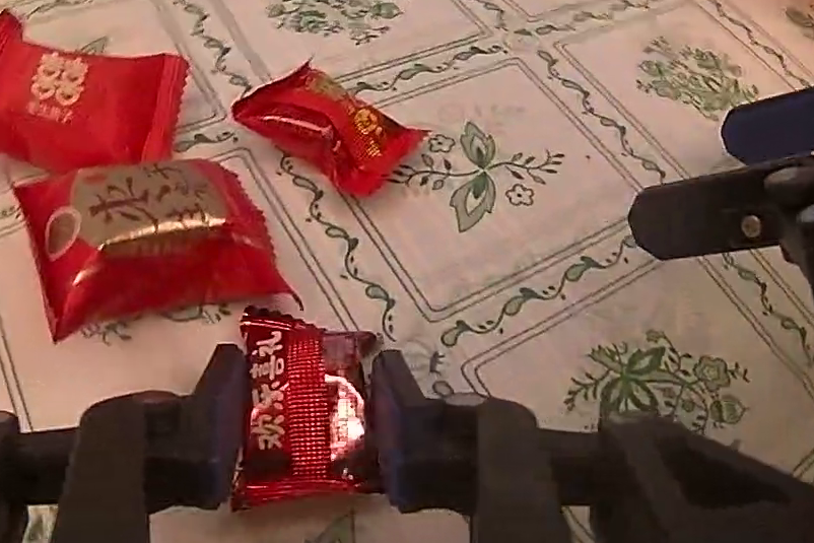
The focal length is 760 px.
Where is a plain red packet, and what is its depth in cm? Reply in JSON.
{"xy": [59, 94], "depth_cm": 20.1}
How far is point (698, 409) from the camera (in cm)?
17.1
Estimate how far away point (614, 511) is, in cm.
8.1
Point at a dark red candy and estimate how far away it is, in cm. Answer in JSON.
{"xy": [299, 409], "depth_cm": 14.0}
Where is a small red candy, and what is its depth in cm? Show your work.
Position in the image: (328, 130)
Opposite edges: (267, 83), (396, 169)
Span in the image = sqrt((396 - 267)^2 + (169 - 83)^2) = 155 px
Real span: about 4.4 cm
Distance = focal length * real span / span in the image = 760 * 4.4 / 155 = 21.6 cm
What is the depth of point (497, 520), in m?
0.071
